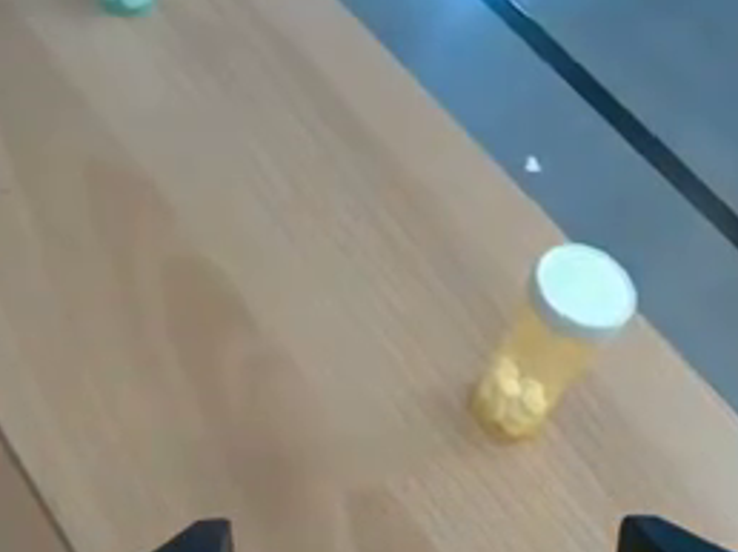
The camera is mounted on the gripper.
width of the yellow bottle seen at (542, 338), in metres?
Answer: Approximately 0.023 m
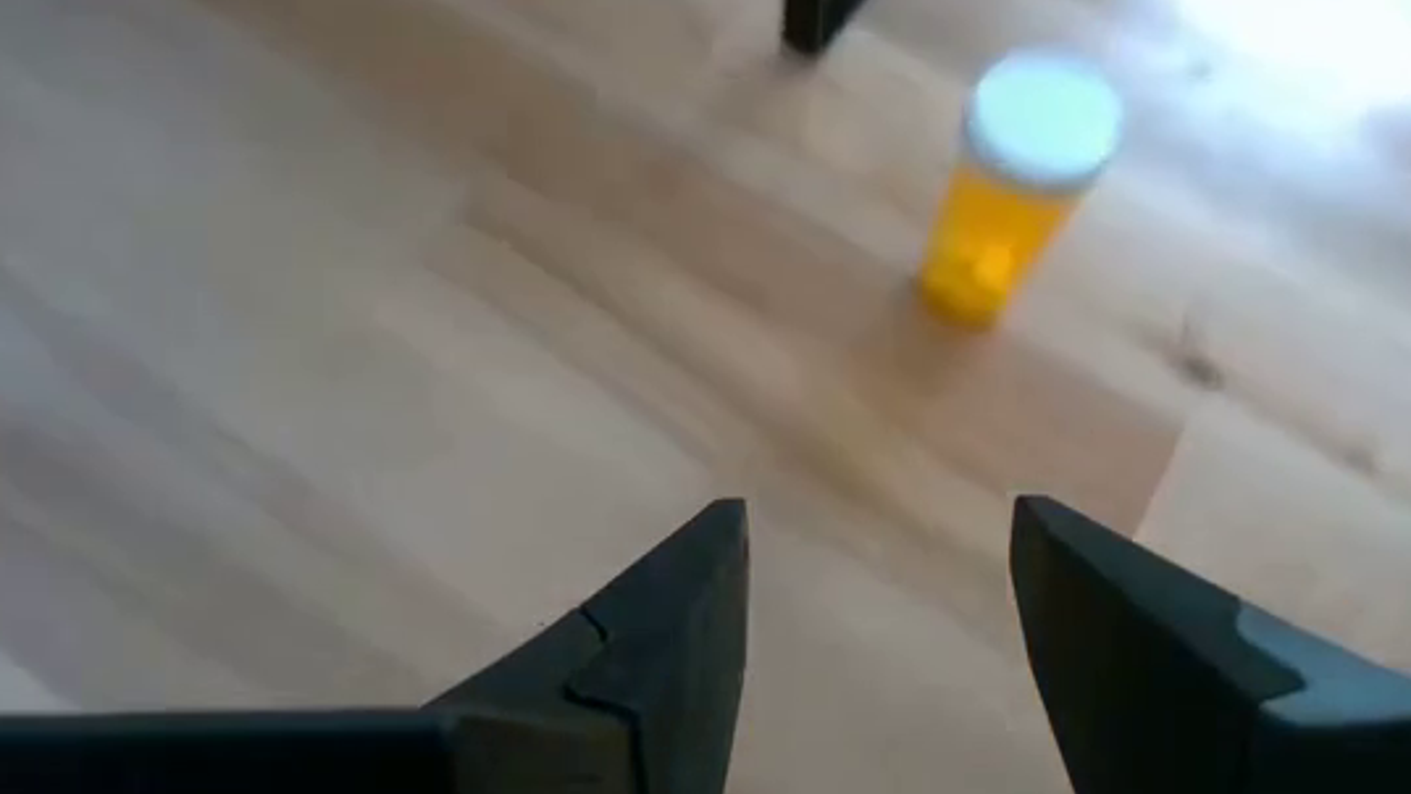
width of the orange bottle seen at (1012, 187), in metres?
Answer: Approximately 0.023 m
